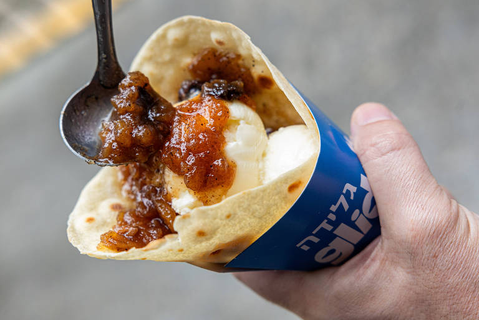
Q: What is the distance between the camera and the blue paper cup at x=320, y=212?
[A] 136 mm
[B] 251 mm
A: [B] 251 mm
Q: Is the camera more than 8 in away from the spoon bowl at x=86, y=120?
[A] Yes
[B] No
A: [A] Yes
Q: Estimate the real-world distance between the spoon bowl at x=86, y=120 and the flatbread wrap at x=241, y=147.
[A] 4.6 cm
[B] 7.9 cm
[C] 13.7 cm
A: [B] 7.9 cm
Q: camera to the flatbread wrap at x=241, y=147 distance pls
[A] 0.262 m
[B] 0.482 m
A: [A] 0.262 m
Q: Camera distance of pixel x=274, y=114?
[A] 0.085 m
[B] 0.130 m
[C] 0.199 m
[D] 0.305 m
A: [D] 0.305 m
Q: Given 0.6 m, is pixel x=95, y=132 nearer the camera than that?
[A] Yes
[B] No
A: [A] Yes
